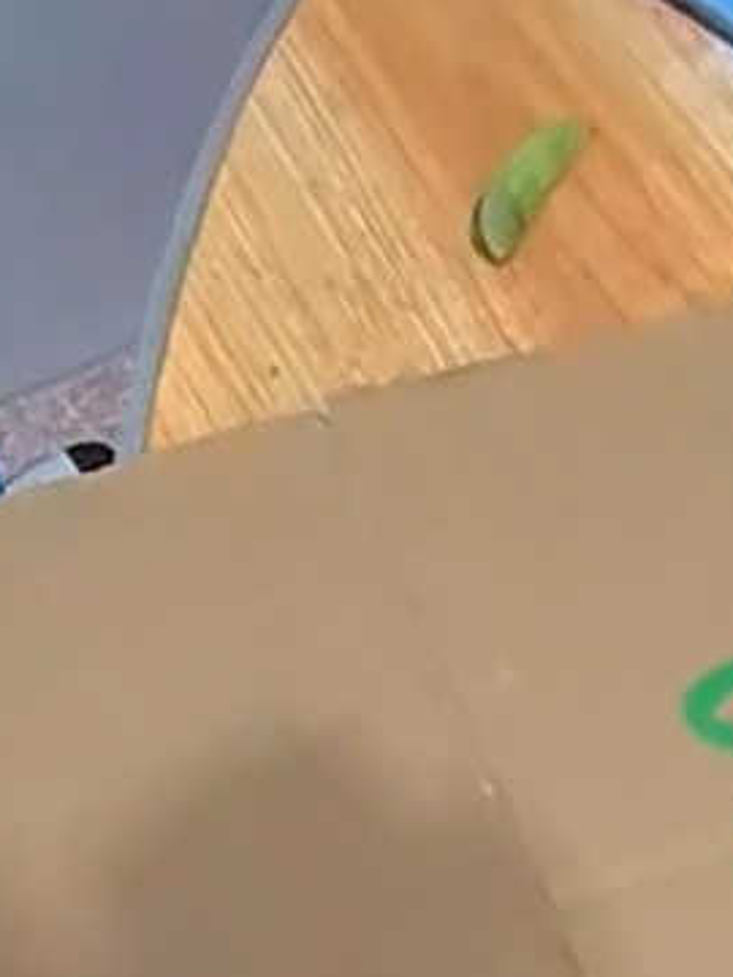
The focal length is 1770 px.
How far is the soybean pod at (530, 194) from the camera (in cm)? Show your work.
Endpoints: (572, 118), (481, 254)
Physical size ≈ 3.9 cm
Size in pixels = sqrt((572 - 481)^2 + (254 - 118)^2) = 164 px
Depth = focal length * physical size / size in pixels = 1770 * 3.9 / 164 = 42.1 cm
